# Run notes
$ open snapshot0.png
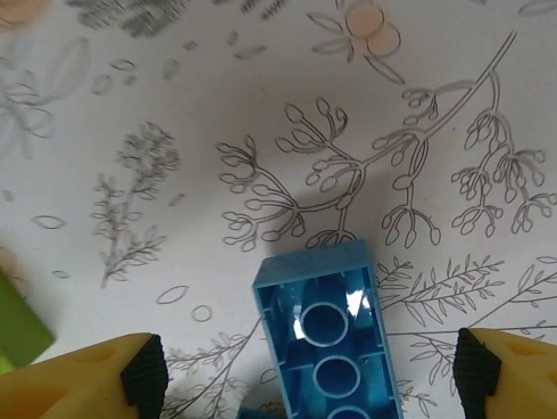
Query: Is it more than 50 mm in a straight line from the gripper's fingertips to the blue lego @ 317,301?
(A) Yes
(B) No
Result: B
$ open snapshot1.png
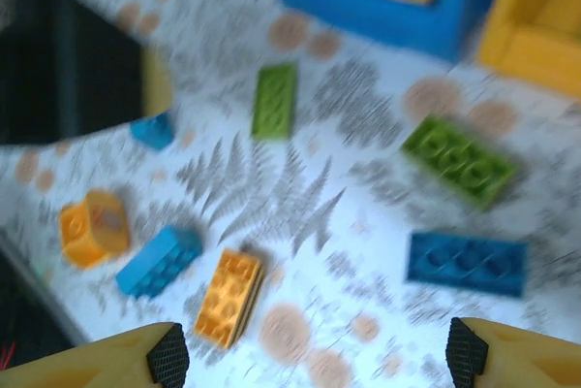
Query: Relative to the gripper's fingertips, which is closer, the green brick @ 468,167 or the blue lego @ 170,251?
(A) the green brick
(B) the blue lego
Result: A
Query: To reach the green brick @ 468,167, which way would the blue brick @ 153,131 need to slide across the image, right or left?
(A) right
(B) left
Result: A
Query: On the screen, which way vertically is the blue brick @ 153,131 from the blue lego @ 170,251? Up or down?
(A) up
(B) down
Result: A
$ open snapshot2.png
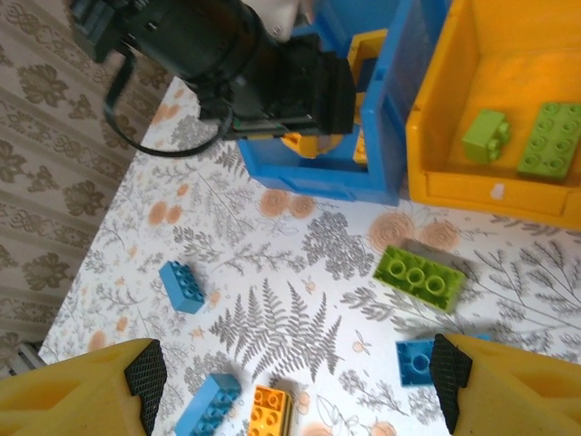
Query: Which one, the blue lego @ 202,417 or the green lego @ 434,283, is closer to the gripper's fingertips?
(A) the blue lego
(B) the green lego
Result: B
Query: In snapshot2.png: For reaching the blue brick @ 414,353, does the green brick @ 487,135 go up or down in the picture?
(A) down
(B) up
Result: A
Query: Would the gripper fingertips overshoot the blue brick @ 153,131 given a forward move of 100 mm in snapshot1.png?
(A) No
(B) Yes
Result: A
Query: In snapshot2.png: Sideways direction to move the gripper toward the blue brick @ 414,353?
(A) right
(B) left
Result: A
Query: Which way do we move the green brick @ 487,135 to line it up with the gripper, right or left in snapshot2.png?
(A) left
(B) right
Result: A
